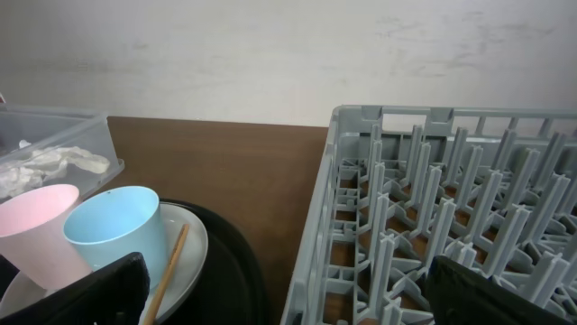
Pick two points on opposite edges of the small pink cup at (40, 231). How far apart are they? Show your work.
Real size ≈ 9.9 cm
Opposite edges: (34, 190), (49, 289)
Size in the image = √((49 - 34)² + (289 - 190)²) = 100 px
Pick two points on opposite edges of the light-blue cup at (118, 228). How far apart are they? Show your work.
Real size ≈ 8.5 cm
Opposite edges: (70, 213), (166, 243)
Size in the image = √((166 - 70)² + (243 - 213)²) = 101 px
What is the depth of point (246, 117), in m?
0.666
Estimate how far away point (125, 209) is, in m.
0.284
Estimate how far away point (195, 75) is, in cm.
64.9
